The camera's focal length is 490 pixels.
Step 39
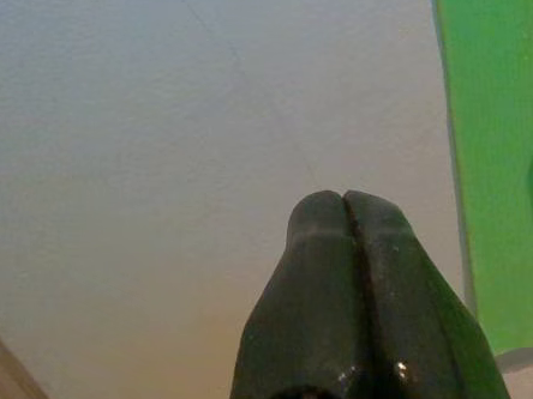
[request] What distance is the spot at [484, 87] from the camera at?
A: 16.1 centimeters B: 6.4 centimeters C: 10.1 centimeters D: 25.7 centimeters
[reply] D
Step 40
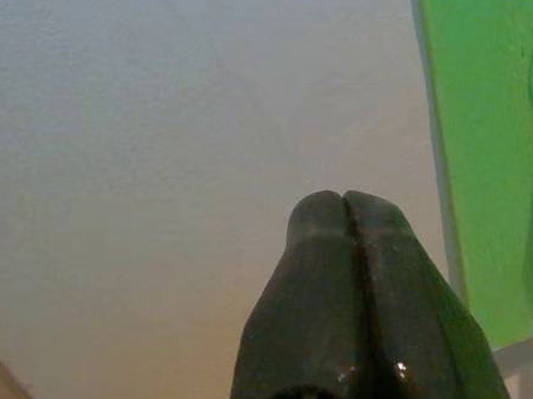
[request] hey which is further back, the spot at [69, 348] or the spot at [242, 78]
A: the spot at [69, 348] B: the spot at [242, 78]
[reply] A
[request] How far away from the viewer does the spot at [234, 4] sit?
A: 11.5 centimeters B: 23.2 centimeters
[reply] B
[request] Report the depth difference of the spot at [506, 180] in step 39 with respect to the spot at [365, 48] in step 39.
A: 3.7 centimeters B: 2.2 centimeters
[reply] A
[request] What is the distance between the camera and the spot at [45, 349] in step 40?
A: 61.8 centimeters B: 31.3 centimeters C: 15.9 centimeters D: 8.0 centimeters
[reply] B
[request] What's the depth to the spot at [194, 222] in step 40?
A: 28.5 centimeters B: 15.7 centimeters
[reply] A
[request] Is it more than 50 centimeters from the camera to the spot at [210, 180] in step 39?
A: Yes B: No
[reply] B
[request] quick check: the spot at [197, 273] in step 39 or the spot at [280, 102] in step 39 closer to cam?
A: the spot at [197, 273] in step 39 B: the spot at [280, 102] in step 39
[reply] B
